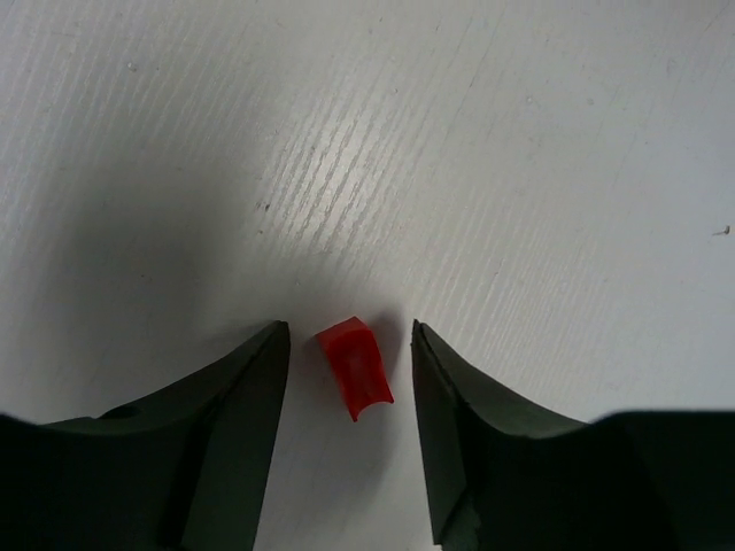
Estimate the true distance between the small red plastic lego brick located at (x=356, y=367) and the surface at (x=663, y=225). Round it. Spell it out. six inches
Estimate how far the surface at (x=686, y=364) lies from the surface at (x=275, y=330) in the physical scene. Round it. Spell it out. seven inches
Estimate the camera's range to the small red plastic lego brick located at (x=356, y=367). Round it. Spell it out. six inches
